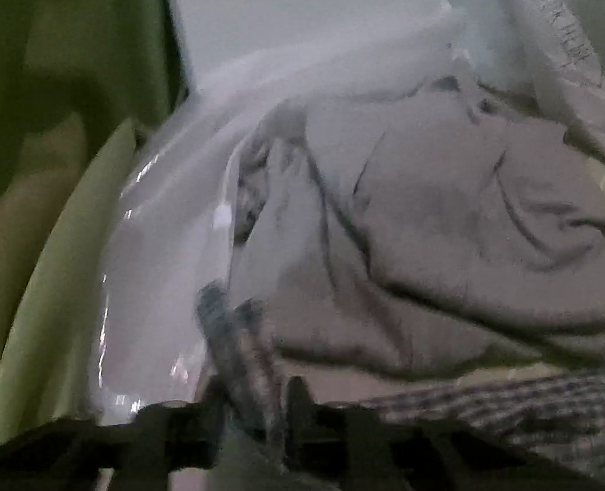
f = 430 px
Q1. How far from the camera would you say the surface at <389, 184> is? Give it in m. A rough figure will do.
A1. 0.26

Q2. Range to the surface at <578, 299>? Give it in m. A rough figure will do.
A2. 0.22

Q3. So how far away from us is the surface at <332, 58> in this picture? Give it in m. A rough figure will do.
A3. 0.36

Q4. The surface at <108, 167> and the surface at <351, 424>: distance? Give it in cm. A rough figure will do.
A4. 21

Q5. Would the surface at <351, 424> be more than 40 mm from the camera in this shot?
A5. Yes

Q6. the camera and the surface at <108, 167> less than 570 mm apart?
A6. Yes

